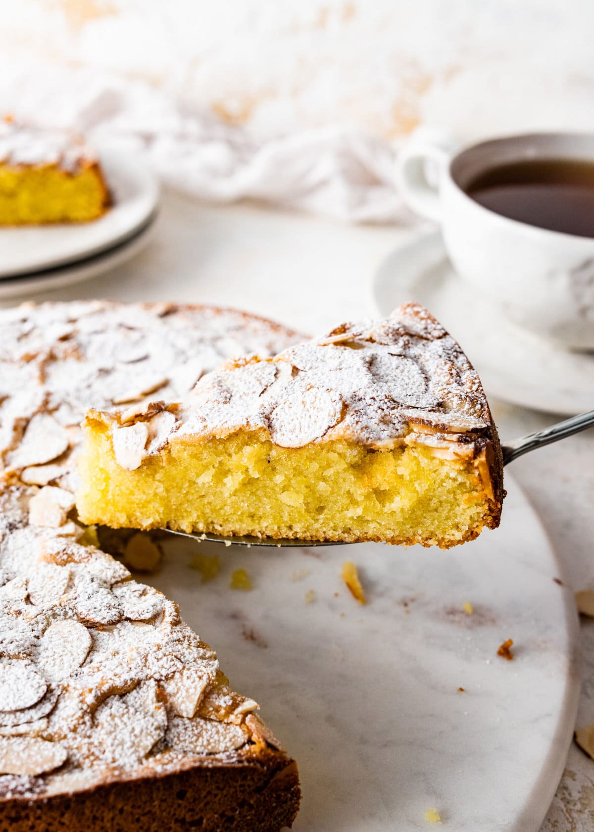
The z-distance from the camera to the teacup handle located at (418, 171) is 482 millimetres.
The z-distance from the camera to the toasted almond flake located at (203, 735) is 284 millimetres.
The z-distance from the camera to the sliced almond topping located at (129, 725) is 282 millimetres.
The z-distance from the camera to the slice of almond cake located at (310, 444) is 320 millimetres.
